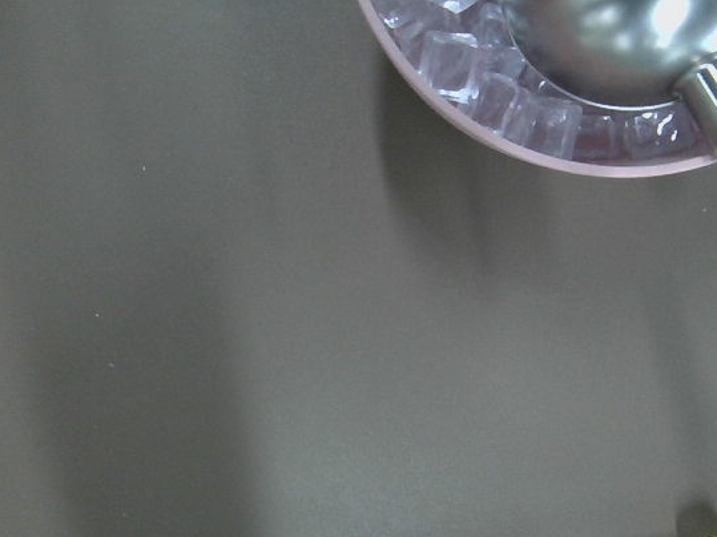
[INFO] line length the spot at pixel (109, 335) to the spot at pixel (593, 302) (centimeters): 24.0
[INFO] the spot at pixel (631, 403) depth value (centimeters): 30.5
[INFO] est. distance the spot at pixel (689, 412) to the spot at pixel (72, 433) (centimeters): 30.8
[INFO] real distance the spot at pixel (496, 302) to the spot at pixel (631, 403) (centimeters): 8.6
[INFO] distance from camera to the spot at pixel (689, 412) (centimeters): 30.4
